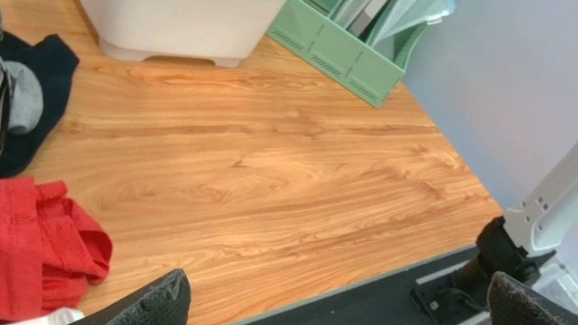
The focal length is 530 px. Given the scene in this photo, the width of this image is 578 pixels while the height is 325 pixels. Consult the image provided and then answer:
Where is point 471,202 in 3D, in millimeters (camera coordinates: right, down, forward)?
(328, 71, 914)

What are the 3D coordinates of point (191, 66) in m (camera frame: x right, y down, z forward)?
(-0.140, -0.138, 0.803)

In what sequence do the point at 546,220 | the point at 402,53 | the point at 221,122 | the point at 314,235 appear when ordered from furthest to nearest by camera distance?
the point at 402,53 > the point at 221,122 > the point at 314,235 > the point at 546,220

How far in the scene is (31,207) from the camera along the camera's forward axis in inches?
17.92

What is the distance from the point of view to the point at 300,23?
0.940 m

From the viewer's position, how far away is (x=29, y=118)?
22.46 inches

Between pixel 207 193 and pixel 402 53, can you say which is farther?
pixel 402 53

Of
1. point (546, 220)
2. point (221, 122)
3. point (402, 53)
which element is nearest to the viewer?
point (546, 220)

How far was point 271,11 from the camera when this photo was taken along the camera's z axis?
76.7cm

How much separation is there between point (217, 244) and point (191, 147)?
0.148 m

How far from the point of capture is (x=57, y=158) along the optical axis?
0.578 m

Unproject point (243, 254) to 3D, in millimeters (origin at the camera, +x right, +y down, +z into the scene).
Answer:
(-50, 105, 598)

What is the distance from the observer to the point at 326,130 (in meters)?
0.852

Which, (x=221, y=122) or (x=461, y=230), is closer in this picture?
(x=221, y=122)

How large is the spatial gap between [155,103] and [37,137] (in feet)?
0.556

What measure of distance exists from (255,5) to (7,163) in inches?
14.89

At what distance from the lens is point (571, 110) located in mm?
874

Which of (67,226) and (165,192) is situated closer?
(67,226)

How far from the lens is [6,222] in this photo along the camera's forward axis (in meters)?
0.436

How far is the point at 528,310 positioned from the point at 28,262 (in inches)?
16.20

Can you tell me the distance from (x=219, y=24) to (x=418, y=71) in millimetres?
518

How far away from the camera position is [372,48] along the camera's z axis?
3.036ft

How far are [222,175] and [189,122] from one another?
0.093 meters
